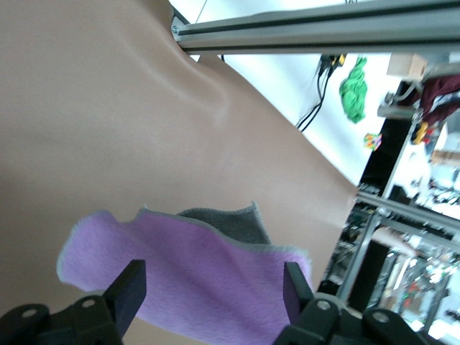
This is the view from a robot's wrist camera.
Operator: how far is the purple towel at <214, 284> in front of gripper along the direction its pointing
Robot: Approximately 0.019 m
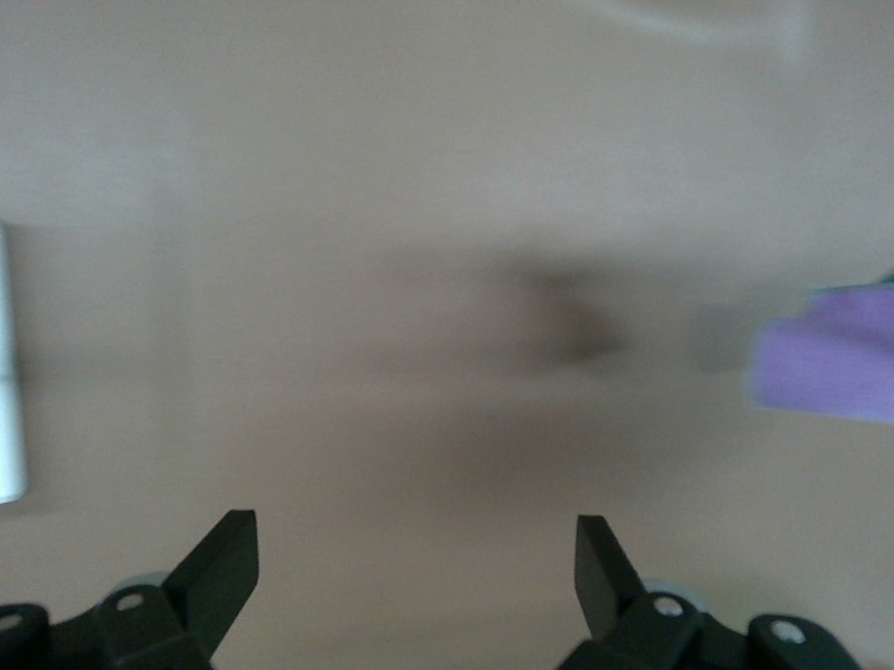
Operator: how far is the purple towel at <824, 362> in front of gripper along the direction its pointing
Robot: Approximately 0.178 m
